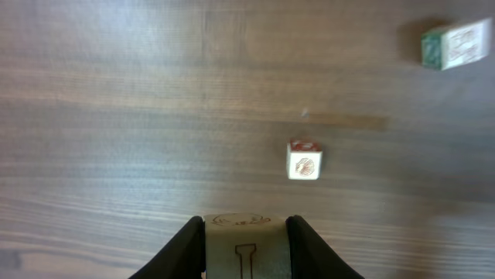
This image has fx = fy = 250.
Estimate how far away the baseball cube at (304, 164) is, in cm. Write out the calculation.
Actual size ~ 4.1 cm
Endpoints: (304, 140), (304, 179)
Size in the image = 179 - 140 = 39 px
Depth = focal length * actual size / size in the image = 250 * 4.1 / 39 = 26.3 cm
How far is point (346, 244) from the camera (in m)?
0.323
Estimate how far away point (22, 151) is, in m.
0.302
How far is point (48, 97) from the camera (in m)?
0.273
